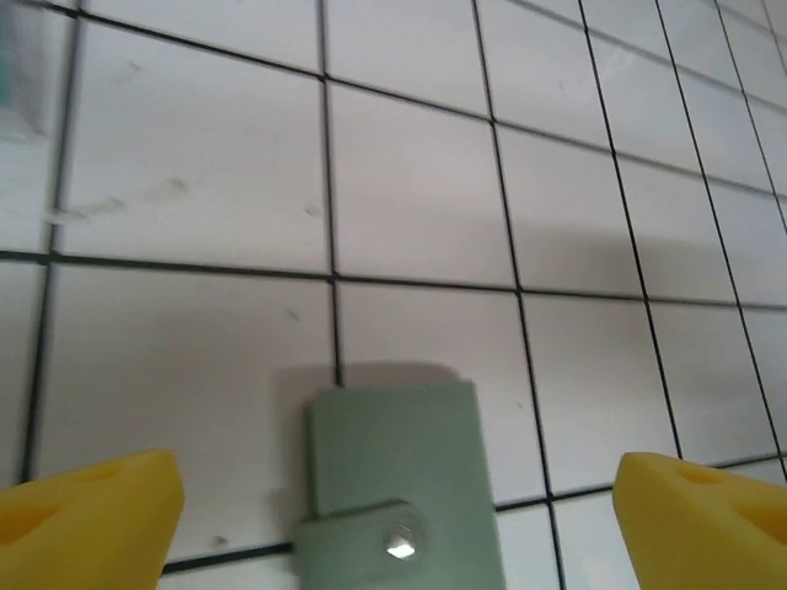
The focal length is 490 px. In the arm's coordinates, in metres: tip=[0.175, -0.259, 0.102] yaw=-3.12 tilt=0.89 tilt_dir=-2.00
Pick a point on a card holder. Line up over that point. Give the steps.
Card holder: pixel (400, 486)
Going straight down, the gripper lands at: (271, 465)
Gap right in the image ≈ 0.040 m
Gap up in the image ≈ -0.007 m
Image right, in the arm's axes = (cos(yaw), sin(yaw)) = (cos(-3.12), sin(-3.12)) = (-1.000, -0.022)
Image up, in the arm's axes = (-sin(yaw), cos(yaw)) = (0.022, -1.000)
Move = gap right × image right + gap up × image up = 0.040 × (-1.000, -0.022) + (-0.007) × (0.022, -1.000) = (-0.040, 0.006) m
Target = tip + move = (0.175, -0.259) + (-0.040, 0.006) = (0.135, -0.253) m
Distance to move = √((-0.040)² + 0.006²) = 0.040 m
Already lined up (within 0.02 m)? 0.040 ≥ 0.02, so no
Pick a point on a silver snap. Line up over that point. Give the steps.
Silver snap: pixel (400, 543)
Going straight down, the gripper lands at: (271, 465)
Gap right in the image ≈ 0.039 m
Gap up in the image ≈ -0.025 m
Image right, in the arm's axes = (cos(yaw), sin(yaw)) = (cos(-3.12), sin(-3.12)) = (-1.000, -0.022)
Image up, in the arm's axes = (-sin(yaw), cos(yaw)) = (0.022, -1.000)
Move = gap right × image right + gap up × image up = 0.039 × (-1.000, -0.022) + (-0.025) × (0.022, -1.000) = (-0.040, 0.024) m
Target = tip + move = (0.175, -0.259) + (-0.040, 0.024) = (0.135, -0.235) m
Distance to move = √((-0.040)² + 0.024²) = 0.047 m
Already lined up (within 0.02 m)? 0.047 ≥ 0.02, so no
